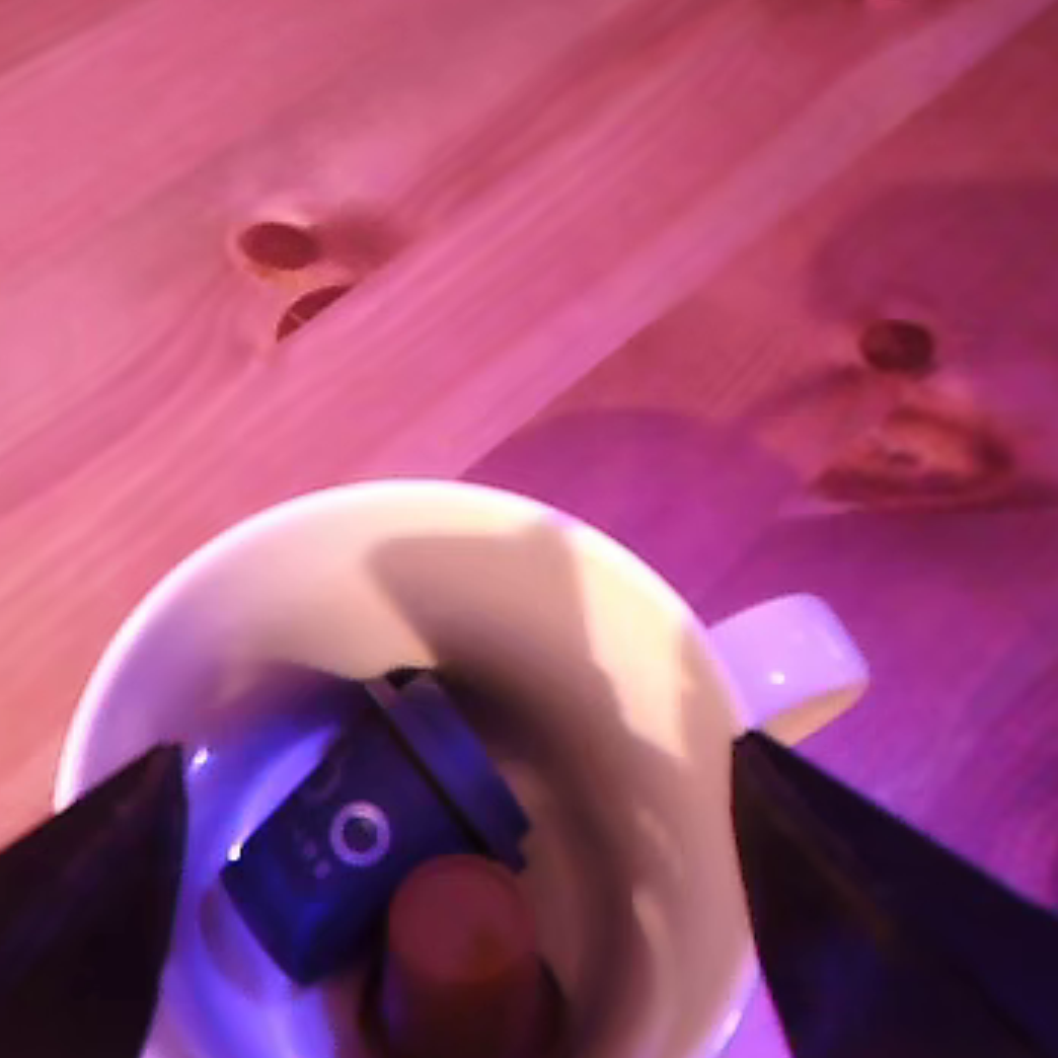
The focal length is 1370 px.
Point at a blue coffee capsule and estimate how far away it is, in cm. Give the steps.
Position in the image: (405, 791)
Opposite edges: (237, 909), (483, 752)
Apparent size = sqrt((483 - 237)^2 + (909 - 752)^2) = 292 px
Physical size: about 4.4 cm
Depth = focal length * physical size / apparent size = 1370 * 4.4 / 292 = 20.6 cm
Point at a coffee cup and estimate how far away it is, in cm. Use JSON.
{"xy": [609, 706], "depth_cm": 18.4}
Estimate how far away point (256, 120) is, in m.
0.303
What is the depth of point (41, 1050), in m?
0.093
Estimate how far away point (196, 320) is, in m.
0.278
